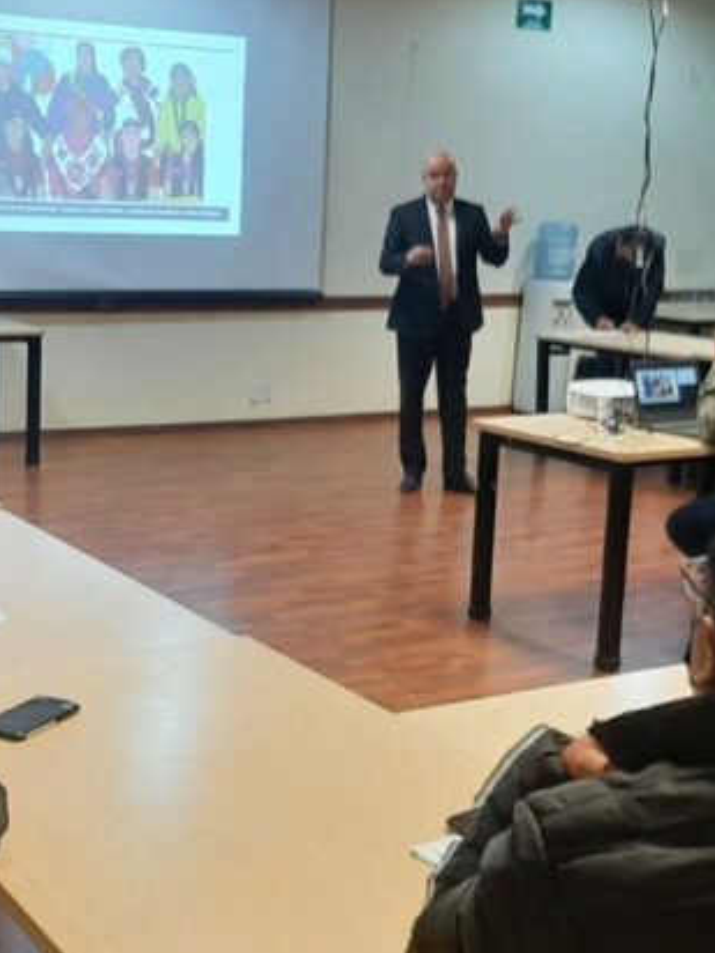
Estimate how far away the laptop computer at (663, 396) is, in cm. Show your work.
Edge pixels: (668, 365), (668, 432)
Real span ≈ 23.2 cm
Span in pixels = 432 - 365 = 67 px
Focal length ≈ 1410 px
Distance = focal length · real span / span in pixels = 1410 · 23.2 / 67 = 488.2 cm
